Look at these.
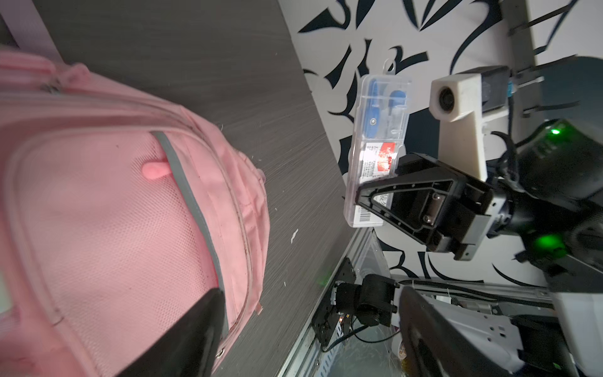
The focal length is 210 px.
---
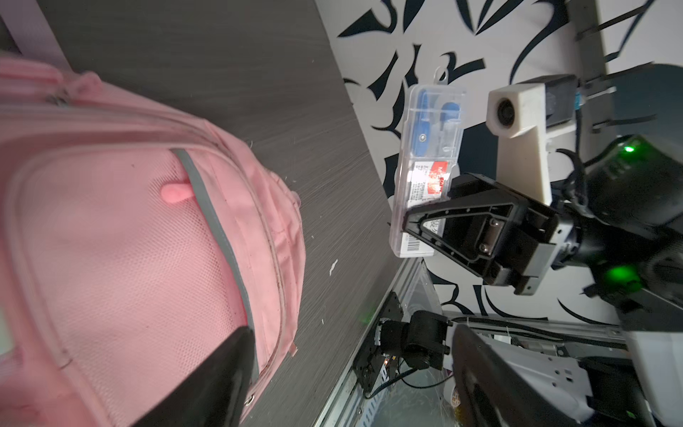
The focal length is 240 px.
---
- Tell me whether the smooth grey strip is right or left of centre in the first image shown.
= left
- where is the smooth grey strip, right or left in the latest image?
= left
